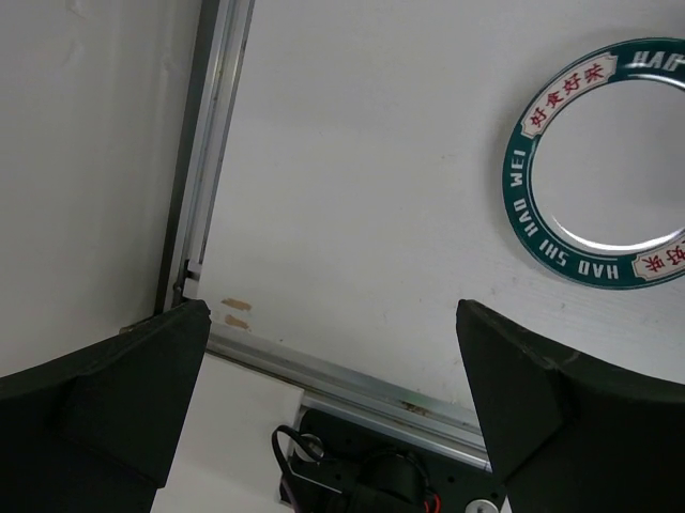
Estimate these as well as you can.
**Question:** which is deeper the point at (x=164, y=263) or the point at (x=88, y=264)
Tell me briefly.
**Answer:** The point at (x=164, y=263) is more distant.

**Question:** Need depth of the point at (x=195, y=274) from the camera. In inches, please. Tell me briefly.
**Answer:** About 17.3 inches.

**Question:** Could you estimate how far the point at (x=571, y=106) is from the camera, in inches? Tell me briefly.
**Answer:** Approximately 12.4 inches.

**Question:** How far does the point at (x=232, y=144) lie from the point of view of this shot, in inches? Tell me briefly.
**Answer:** I'd say 15.5 inches.

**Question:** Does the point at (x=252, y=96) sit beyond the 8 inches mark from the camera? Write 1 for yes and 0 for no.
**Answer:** 1

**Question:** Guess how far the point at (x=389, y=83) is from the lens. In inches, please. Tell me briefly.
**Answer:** Somewhere near 13.9 inches.

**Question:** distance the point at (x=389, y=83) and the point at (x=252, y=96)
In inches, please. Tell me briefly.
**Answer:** That's roughly 5.0 inches.

